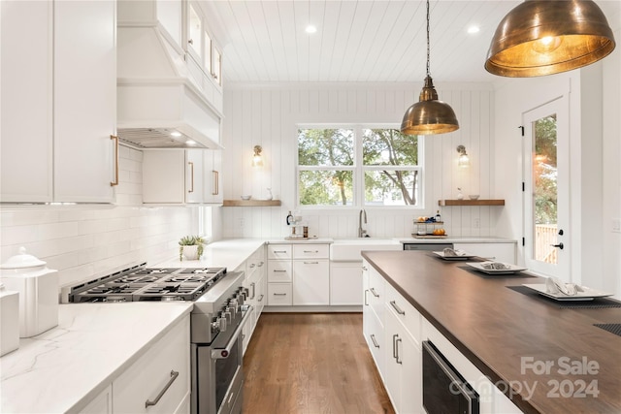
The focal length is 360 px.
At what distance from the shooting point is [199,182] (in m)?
2.91

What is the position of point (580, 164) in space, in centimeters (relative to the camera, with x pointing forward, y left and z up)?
(319, -240, 38)

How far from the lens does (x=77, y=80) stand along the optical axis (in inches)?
49.6

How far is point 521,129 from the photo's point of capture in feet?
13.9

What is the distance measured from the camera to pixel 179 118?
175 centimetres

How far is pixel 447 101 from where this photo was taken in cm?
488

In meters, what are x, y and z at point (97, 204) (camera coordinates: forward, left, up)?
(1.40, 0.83, 0.01)

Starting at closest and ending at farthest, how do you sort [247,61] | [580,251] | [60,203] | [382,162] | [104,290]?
[60,203] < [104,290] < [580,251] < [247,61] < [382,162]

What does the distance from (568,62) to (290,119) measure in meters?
3.67

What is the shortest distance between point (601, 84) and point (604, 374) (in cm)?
331

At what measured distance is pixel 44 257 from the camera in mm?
1604

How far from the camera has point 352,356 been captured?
123 inches

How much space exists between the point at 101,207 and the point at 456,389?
4.75 feet

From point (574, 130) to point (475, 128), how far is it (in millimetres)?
1661

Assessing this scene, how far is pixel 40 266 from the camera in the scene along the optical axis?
1.26m

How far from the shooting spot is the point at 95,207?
1.41 meters

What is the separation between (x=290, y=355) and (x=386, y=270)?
143cm

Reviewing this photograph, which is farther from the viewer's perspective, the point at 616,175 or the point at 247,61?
the point at 247,61

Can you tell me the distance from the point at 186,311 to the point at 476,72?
14.5 ft

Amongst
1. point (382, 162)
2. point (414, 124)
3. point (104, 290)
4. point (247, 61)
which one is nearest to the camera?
point (104, 290)

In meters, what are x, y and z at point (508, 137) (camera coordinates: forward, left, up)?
(4.53, -2.50, 0.88)

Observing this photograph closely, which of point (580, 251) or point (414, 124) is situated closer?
point (414, 124)

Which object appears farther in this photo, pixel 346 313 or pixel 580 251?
pixel 346 313
